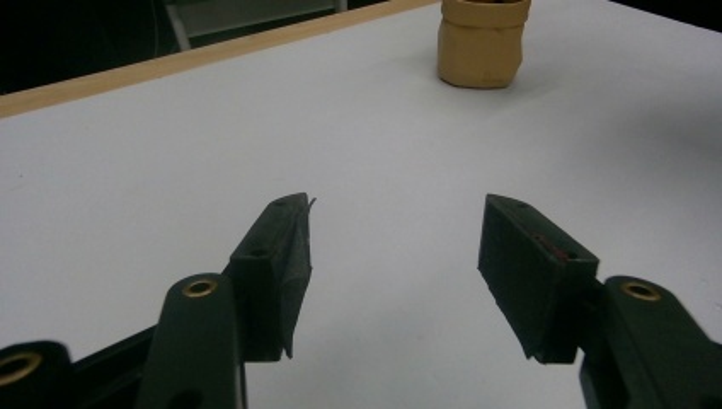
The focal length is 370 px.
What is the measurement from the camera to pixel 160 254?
0.226 meters

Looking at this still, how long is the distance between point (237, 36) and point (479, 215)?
5.539 ft

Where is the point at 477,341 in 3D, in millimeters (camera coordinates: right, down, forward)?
(59, 70, 188)

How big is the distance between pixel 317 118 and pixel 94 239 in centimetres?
18.9

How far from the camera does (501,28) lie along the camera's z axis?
0.315m

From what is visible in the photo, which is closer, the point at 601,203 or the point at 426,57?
the point at 601,203

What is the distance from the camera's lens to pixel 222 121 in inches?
12.77

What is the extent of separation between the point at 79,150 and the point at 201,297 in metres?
0.308

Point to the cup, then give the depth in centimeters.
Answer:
[482,43], 32.5 centimeters

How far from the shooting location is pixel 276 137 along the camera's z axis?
12.15 inches

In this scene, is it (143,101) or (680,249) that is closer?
(680,249)

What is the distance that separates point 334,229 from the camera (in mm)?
240

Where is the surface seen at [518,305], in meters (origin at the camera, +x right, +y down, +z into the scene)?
(0.036, 0.023, 0.084)

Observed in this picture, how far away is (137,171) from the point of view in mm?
278

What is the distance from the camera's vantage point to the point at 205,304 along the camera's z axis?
6.5 cm

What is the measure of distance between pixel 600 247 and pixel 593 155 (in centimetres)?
9.5

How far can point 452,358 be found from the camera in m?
0.182

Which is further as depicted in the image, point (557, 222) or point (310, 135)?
point (310, 135)
